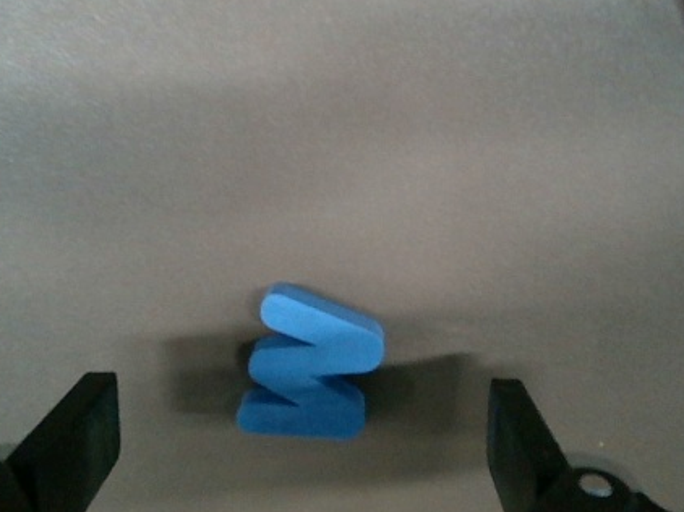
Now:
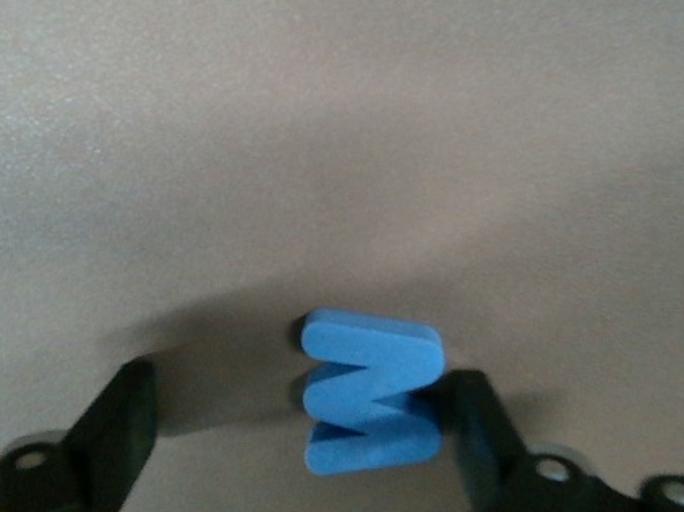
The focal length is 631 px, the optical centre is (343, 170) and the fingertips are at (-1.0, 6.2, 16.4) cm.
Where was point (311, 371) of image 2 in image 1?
[262, 338]
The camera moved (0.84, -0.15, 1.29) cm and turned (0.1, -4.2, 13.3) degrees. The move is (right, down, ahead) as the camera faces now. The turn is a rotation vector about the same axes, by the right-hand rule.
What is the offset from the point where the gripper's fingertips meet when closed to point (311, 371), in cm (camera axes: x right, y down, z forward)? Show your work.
Match in image 1: (262, 338)
Lens distortion: small
With the camera's turn undone = (262, 338) rotated by (-0.1, 4.2, -13.3) degrees = (349, 347)
Parallax in x = 349 - 311 = 38 px
Pixels from centre = 349 - 343 = 6 px
Depth = (focal length * move right - pixels from centre * move ahead) / parallax = (631 * 0.84 - 6 * 1.29) / 38 = (530.04 - 7.74) / 38 = 522.3 / 38 = 13.7 cm
Right of the camera = (x - centre x) * depth / focal length = (311 - 343) * 13.7 / 631 = -0.7 cm
Down from the camera = (y - centre y) * depth / focal length = (371 - 170) * 13.7 / 631 = 4.4 cm
Offset = (right, down, depth) - fingertips = (-0.7, 4.4, 13.7) - (-1.0, 6.2, 16.4) = (0.3, -1.8, -2.7) cm
Would the fingertips close on that exact spot? no
